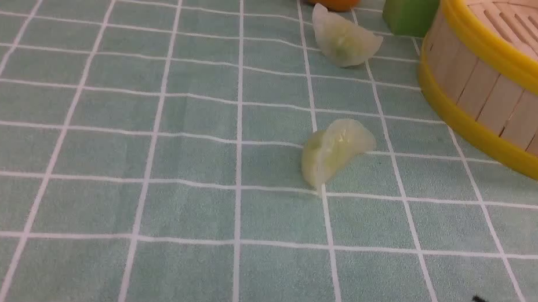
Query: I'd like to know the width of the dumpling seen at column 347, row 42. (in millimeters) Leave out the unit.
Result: 36
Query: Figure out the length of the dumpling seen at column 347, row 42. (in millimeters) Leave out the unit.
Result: 52
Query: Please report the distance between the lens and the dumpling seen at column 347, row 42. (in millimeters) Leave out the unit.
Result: 394
